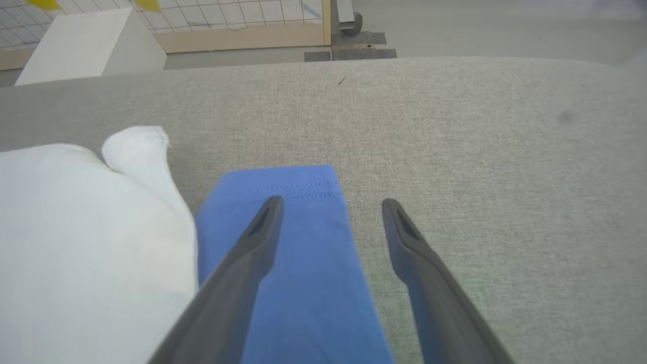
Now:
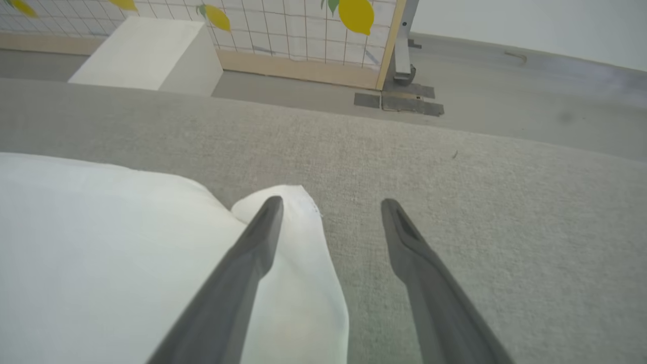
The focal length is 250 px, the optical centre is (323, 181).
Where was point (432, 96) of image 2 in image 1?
[384, 42]
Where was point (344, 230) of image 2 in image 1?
[219, 165]
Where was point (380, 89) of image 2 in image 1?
[328, 44]
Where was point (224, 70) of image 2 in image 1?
[167, 53]
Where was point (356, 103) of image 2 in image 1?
[306, 61]
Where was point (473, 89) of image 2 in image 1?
[425, 28]
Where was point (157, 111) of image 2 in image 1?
[52, 95]
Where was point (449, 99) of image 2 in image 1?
[401, 42]
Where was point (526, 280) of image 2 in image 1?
[393, 180]
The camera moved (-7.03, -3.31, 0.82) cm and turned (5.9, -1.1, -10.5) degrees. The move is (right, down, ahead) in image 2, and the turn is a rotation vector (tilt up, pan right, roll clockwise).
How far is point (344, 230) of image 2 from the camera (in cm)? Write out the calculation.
Same point in image 1: (219, 165)
Lens distortion: small
With the camera's turn undone = (219, 165) rotated by (-5.9, 1.1, 10.5) degrees = (227, 173)
Parallax in x = 227 − 344 = -117 px
Pixels from centre = 227 − 323 = -96 px
Depth = (focal length × move right − pixels from centre × move ahead) / parallax = (250 × (-7.03) − (-96) × 0.82) / (-117) = (-1757.5 − (-78.72)) / (-117) = -1678.78 / (-117) = 14.3 cm
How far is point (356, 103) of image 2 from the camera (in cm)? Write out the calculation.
Same point in image 1: (306, 61)
Lens distortion: small
With the camera's turn undone = (306, 61) rotated by (-5.9, 1.1, 10.5) degrees = (330, 91)
Parallax in x = 330 − 356 = -26 px
Pixels from centre = 330 − 323 = 7 px
Depth = (focal length × move right − pixels from centre × move ahead) / parallax = (250 × (-7.03) − 7 × 0.82) / (-26) = (-1757.5 − 5.74) / (-26) = -1763.24 / (-26) = 67.8 cm
